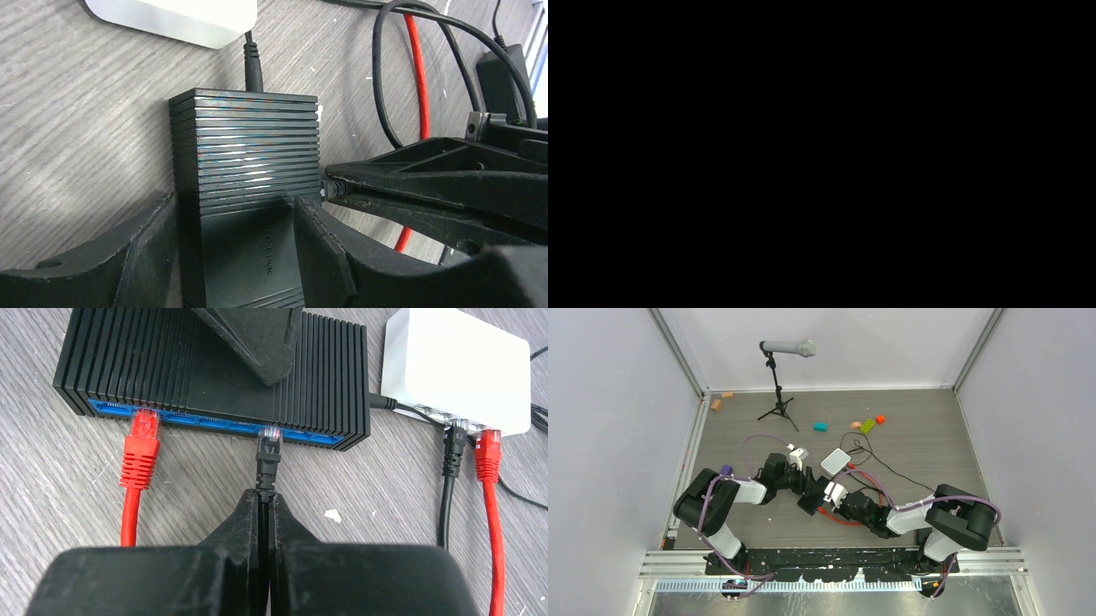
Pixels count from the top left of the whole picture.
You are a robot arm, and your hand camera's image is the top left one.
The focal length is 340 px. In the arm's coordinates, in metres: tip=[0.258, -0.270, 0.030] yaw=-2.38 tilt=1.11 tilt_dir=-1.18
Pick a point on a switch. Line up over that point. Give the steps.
Switch: at (247, 159)
Going straight down, the gripper lands at: (236, 202)
Gap right in the image: about -0.003 m
Gap up in the image: about 0.018 m
Image right, in the arm's axes = (cos(yaw), sin(yaw)) = (cos(-2.38), sin(-2.38)) = (-0.724, -0.690)
Image up, in the arm's axes = (-sin(yaw), cos(yaw)) = (0.690, -0.724)
Move = gap right * image right + gap up * image up = -0.003 * (-0.724, -0.690) + 0.018 * (0.690, -0.724) = (0.015, -0.011) m
New position = tip + move = (0.258, -0.270) + (0.015, -0.011) = (0.273, -0.281) m
Length of the move = sqrt(0.015^2 + (-0.011)^2) = 0.019 m
Lined up to begin with (within 0.02 m)? 0.019 < 0.02, so yes
